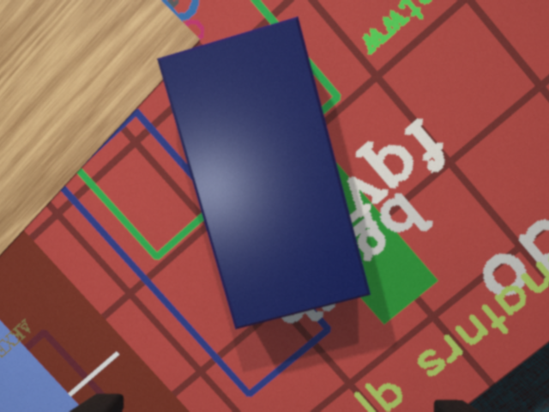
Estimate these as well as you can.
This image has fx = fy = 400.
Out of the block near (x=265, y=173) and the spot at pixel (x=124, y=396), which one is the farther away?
The spot at pixel (x=124, y=396).

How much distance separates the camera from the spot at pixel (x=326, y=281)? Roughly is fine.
Approx. 10 cm.

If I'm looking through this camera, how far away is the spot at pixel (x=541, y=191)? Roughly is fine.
Approx. 12 cm.

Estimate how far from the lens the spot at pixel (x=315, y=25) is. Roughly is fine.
Approx. 12 cm.

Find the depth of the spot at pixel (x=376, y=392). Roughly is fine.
Approx. 13 cm.

